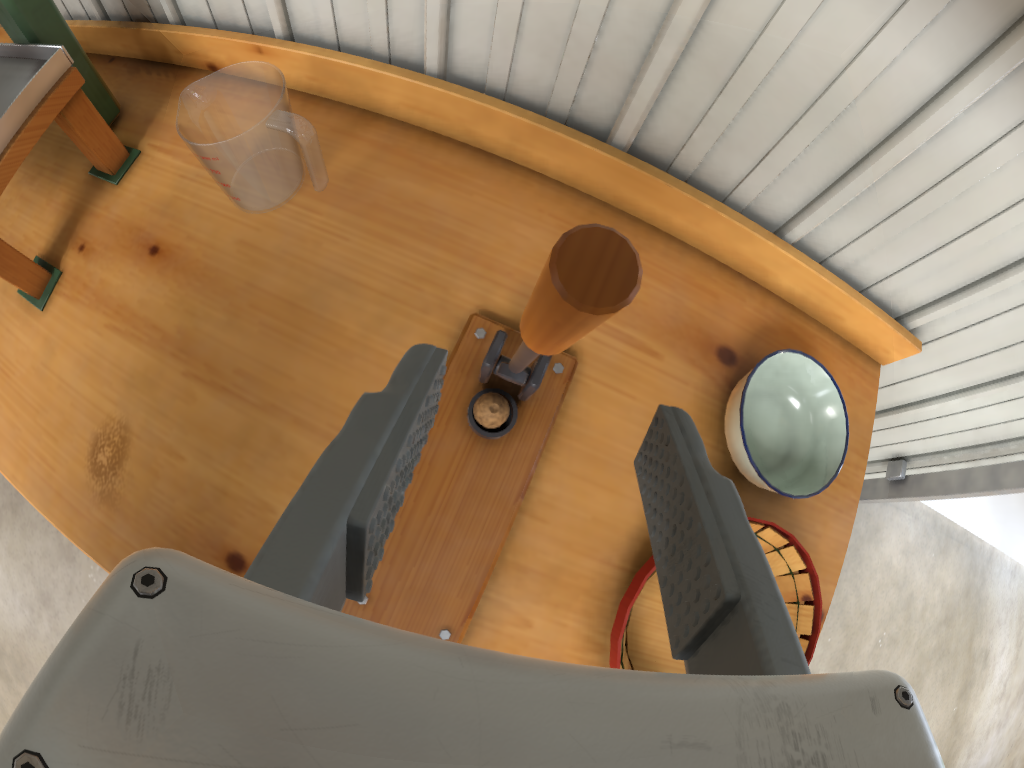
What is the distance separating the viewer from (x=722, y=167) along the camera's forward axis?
1.504ft

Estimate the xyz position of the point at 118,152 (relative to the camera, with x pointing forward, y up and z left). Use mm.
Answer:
(458, 317, 539)

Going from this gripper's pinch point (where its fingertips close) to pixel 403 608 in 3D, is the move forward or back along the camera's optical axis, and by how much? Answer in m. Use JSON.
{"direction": "forward", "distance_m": 0.265}

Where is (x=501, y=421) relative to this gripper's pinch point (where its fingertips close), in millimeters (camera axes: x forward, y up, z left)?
(286, -30, 20)

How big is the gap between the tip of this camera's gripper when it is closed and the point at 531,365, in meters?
0.33

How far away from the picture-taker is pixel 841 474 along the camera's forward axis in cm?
52.6

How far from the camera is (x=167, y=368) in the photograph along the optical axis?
1.450ft

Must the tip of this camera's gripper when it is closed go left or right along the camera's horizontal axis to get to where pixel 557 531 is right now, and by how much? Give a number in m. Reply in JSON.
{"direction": "right", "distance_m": 0.035}

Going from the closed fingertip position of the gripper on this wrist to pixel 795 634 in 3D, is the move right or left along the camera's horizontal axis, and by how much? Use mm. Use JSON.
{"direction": "right", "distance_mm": 38}

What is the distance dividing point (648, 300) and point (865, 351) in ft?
1.16

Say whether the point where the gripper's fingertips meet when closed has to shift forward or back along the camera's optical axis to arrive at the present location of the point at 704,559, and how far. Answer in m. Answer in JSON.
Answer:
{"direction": "back", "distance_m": 0.062}

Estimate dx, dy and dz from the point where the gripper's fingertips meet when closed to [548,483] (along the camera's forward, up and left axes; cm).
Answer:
(32.9, -9.5, -2.6)

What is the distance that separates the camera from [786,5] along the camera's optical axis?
0.26 m

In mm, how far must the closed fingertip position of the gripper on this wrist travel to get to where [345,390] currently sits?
366

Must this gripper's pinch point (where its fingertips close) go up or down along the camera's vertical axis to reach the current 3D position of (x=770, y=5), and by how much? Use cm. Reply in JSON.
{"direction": "up", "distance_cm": 30.3}

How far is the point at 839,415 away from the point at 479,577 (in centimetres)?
43.5

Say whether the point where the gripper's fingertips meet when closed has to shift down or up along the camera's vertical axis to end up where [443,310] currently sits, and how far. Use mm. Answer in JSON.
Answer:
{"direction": "up", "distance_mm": 80}

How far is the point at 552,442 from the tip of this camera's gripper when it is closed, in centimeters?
34.4

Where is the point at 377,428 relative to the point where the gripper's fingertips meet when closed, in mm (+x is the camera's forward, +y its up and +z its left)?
(-54, -5, 37)

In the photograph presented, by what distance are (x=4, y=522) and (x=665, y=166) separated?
77.00 inches
